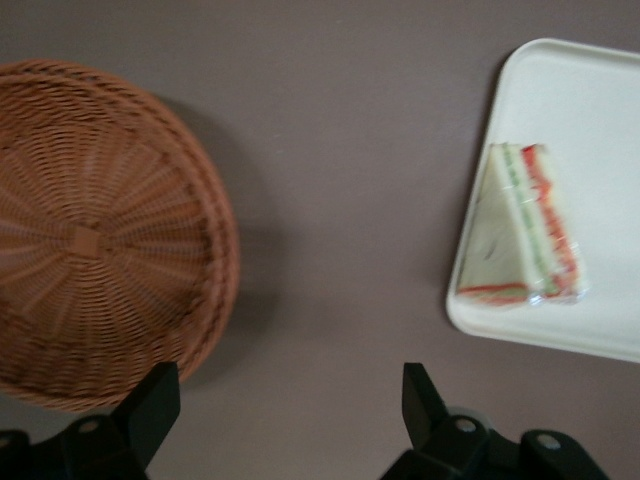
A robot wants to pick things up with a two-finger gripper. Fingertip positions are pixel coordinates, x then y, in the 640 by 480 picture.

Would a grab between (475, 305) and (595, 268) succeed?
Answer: Yes

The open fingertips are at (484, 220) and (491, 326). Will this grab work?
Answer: No

